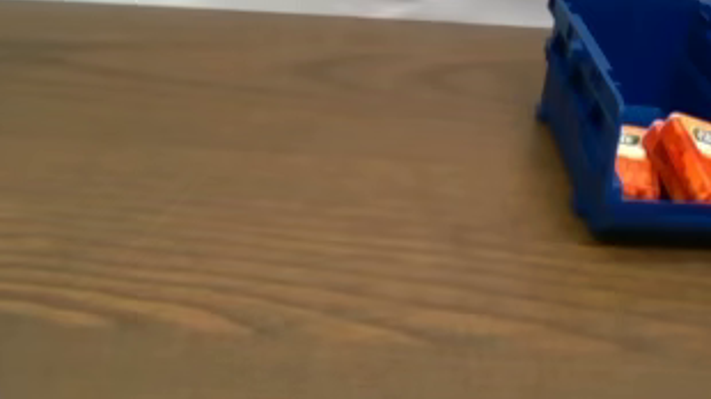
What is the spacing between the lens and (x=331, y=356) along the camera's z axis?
318mm

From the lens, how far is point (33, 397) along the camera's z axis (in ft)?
0.957

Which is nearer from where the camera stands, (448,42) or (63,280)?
(63,280)

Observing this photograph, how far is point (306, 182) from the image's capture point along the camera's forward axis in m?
0.416

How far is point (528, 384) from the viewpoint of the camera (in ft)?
1.022

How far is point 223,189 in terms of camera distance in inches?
15.96

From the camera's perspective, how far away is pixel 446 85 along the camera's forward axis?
513 millimetres

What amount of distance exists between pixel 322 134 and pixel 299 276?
125mm

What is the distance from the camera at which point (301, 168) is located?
16.76 inches

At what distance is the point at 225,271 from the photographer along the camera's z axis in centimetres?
35.4

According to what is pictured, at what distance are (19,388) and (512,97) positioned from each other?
1.147ft

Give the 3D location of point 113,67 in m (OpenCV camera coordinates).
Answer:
(-0.168, -0.092, 0.509)

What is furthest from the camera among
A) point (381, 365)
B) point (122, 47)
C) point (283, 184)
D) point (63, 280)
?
point (122, 47)

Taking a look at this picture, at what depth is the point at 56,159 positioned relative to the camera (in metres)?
0.419

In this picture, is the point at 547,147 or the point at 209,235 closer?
the point at 209,235

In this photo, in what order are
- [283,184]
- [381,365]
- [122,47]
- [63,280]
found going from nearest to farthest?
1. [381,365]
2. [63,280]
3. [283,184]
4. [122,47]

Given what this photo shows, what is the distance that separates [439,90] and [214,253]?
0.714ft

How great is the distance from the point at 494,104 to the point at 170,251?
24.2 cm

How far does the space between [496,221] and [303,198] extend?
103 millimetres

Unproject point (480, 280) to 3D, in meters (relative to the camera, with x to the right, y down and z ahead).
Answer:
(0.059, 0.038, 0.359)

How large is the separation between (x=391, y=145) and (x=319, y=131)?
45mm

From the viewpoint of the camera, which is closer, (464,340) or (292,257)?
(464,340)

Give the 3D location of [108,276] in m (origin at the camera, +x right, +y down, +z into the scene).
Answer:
(-0.115, 0.035, 0.348)
